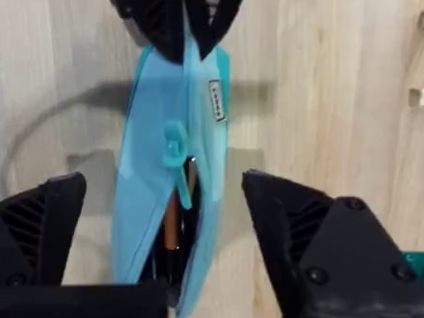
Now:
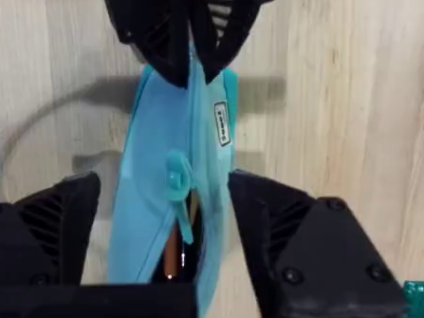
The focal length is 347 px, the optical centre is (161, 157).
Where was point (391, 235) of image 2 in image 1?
[380, 207]
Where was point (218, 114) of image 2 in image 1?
[213, 91]
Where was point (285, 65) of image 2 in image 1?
[276, 47]
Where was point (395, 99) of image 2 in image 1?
[380, 76]
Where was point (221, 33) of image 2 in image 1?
[213, 11]
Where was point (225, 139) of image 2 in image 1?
[219, 114]
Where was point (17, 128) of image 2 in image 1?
[22, 112]
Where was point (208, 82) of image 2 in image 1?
[202, 57]
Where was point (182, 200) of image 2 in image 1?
[180, 167]
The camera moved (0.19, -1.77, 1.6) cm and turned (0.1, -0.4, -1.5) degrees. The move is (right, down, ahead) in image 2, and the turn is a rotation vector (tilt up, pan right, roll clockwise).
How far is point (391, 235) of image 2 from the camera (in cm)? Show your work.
Same point in image 1: (380, 207)
Lens distortion: small
Without the rotation = (380, 207) rotated by (-0.1, 0.4, 1.5) degrees = (382, 214)
Shift in y = 214 − 235 = -21 px
Pixels from centre = 214 − 157 = 57 px
Depth = (focal length × move down − pixels from centre × move ahead) ÷ shift = (347 × (-1.77) − 57 × 1.6) ÷ (-21) = (-614.19 − 91.2) ÷ (-21) = -705.39 ÷ (-21) = 33.6 cm
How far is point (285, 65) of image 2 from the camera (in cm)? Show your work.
Same point in image 1: (276, 47)
Lens distortion: small
Without the rotation = (276, 47) rotated by (-0.1, 0.4, 1.5) degrees = (281, 50)
Shift in y = 50 − 65 = -15 px
Pixels from centre = 50 − 157 = -107 px
Depth = (focal length × move down − pixels from centre × move ahead) ÷ shift = (347 × (-1.77) − (-107) × 1.6) ÷ (-15) = (-614.19 − (-171.2)) ÷ (-15) = -442.99 ÷ (-15) = 29.5 cm
